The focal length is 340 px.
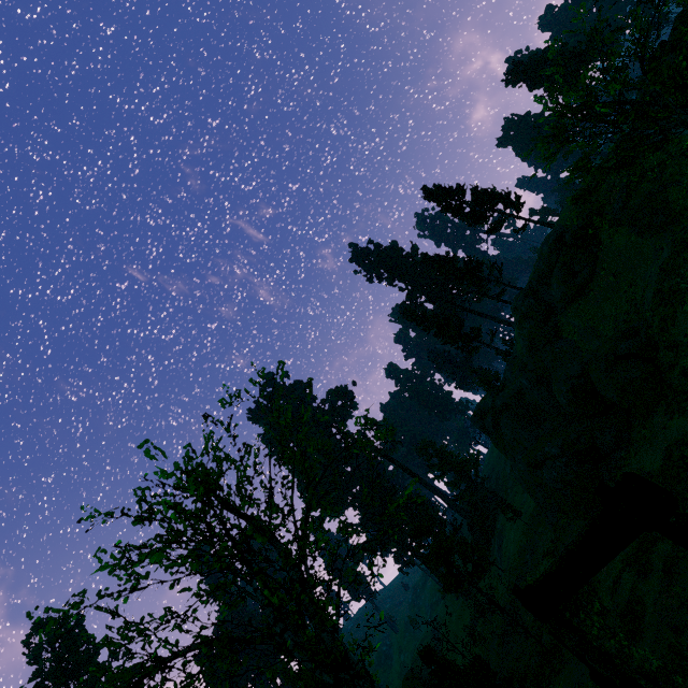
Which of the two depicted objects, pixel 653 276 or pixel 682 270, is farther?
pixel 653 276

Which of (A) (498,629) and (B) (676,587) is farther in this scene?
(A) (498,629)

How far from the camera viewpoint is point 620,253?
85.5 ft

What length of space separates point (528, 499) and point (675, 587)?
42356 millimetres

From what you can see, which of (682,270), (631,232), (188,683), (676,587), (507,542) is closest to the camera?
(188,683)

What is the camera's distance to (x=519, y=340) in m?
38.4

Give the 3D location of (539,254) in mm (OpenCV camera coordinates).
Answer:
(19089, -8782, 33656)

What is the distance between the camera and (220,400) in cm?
1531

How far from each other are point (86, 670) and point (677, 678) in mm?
85925

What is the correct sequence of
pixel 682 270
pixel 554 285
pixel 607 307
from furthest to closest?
pixel 554 285, pixel 607 307, pixel 682 270

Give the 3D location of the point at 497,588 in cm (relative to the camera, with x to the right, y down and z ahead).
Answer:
(2161, 3450, 4853)

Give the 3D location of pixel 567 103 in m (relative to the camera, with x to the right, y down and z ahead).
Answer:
(10.39, -11.19, 16.02)

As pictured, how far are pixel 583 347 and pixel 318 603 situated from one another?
30.3 meters

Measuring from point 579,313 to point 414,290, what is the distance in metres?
39.2

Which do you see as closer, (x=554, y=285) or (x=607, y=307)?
(x=607, y=307)

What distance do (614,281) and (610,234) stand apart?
3640mm

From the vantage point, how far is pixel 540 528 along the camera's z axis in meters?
34.6

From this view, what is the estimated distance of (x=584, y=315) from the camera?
29.8 m

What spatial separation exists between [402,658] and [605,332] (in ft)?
286

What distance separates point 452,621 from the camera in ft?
198

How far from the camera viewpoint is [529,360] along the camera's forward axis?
117 ft

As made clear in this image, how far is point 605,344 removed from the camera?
24.6 meters

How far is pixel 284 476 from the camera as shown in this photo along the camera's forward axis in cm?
1502
